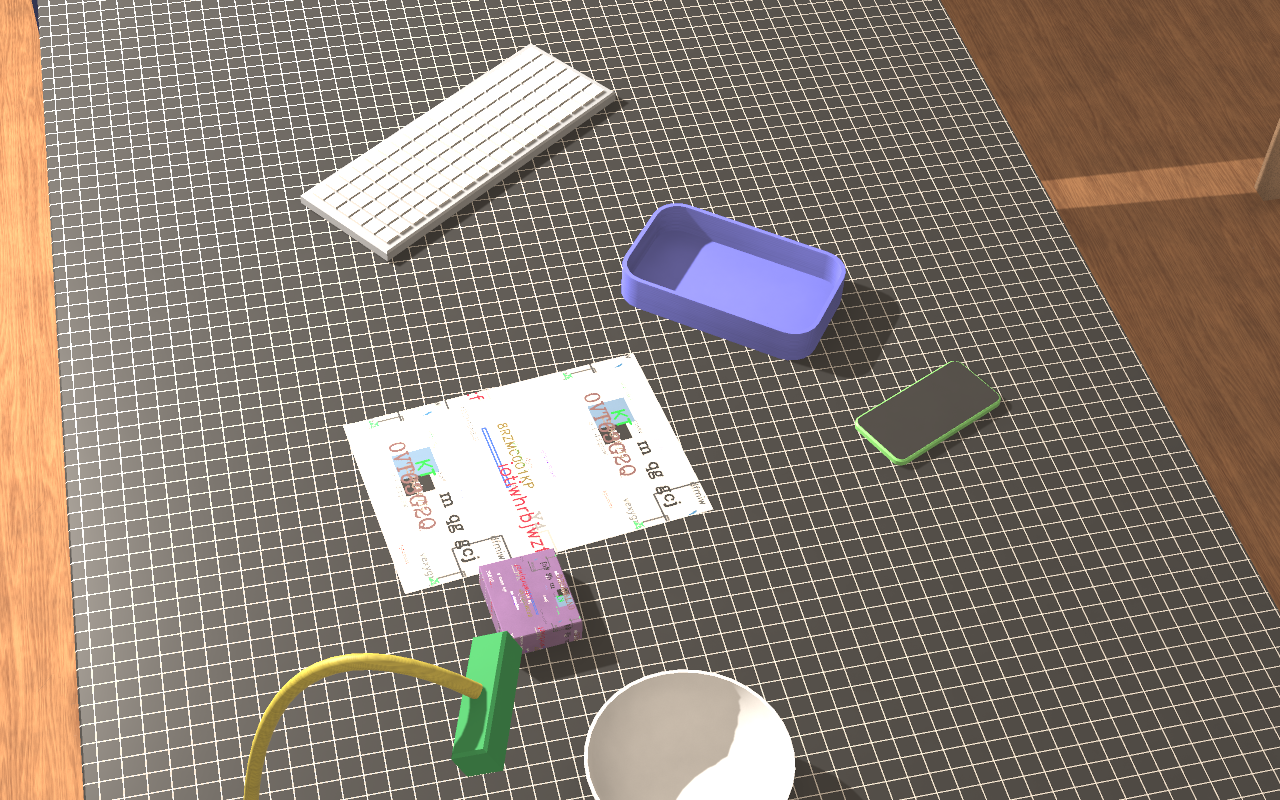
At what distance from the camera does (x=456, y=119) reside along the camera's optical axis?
2147 mm

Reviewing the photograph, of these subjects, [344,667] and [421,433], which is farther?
[421,433]

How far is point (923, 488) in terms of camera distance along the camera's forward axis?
1843 mm

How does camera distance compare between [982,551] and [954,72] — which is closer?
[982,551]

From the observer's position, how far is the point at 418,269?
2010mm

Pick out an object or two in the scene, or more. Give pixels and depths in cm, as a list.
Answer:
- box [531,600]: 170.3 cm
- phone [927,412]: 189.6 cm

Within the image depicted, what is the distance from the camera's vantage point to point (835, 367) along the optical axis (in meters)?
1.942

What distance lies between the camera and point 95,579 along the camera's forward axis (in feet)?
5.679

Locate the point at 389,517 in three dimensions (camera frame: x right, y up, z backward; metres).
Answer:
(-0.230, -0.108, -1.791)

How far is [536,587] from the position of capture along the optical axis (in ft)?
5.619

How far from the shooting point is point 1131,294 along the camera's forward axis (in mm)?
2894

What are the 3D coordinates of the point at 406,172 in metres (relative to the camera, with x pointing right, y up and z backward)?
(-0.249, 0.243, -2.083)

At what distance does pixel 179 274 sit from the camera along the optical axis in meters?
1.990

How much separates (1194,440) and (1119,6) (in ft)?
3.259

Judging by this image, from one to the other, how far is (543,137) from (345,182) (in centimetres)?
22.4

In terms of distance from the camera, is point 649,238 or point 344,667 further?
point 649,238

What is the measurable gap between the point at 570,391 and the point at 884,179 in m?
0.468

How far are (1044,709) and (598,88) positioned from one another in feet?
2.925
